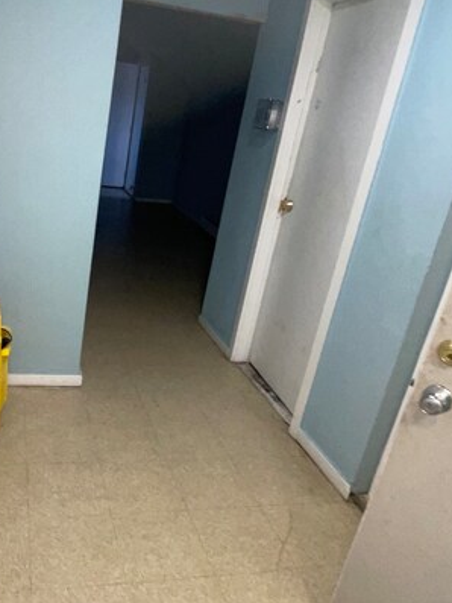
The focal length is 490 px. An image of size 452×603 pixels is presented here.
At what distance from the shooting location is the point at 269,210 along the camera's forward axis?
2919 mm

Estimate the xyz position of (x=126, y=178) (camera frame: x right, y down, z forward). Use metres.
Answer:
(-1.92, -2.25, 8.74)

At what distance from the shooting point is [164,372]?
114 inches

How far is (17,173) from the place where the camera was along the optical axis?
2026 millimetres

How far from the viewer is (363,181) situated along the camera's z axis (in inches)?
87.7

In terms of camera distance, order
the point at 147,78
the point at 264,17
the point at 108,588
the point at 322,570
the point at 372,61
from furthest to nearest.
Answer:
1. the point at 147,78
2. the point at 264,17
3. the point at 372,61
4. the point at 322,570
5. the point at 108,588

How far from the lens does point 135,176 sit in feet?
27.3

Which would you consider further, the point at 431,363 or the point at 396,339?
the point at 396,339

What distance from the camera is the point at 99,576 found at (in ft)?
5.02

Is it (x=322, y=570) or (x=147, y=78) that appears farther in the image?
(x=147, y=78)

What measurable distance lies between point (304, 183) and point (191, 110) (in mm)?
5226

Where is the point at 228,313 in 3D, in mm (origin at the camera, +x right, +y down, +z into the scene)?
(-36, 83, 3324)

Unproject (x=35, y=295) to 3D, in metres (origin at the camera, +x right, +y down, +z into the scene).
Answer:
(-0.96, -0.03, 2.27)

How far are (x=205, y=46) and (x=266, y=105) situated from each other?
2318mm

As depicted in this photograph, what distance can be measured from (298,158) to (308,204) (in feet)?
1.00

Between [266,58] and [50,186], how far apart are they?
1.65 metres

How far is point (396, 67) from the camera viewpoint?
209cm

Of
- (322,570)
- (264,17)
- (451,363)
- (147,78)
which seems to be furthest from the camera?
(147,78)

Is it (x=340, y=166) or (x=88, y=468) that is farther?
(x=340, y=166)

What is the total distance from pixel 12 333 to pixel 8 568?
1.15 m

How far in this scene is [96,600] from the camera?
145 centimetres

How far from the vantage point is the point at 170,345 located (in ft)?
10.7

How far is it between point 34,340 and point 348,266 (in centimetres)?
155
